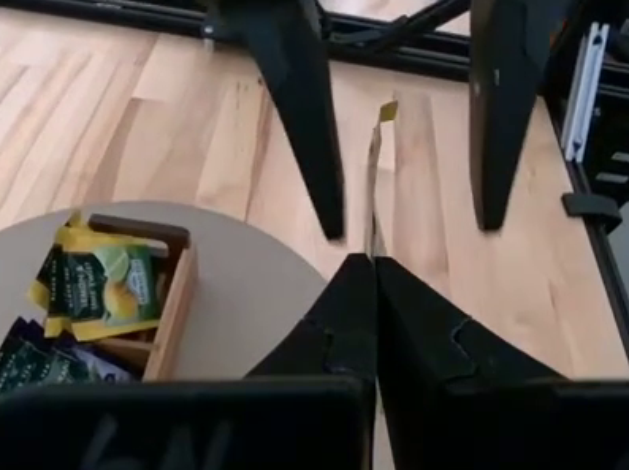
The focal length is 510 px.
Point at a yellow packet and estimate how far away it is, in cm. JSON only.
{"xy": [111, 271], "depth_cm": 33.2}
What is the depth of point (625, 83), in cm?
66.9
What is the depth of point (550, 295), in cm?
45.7
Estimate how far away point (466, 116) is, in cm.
59.6
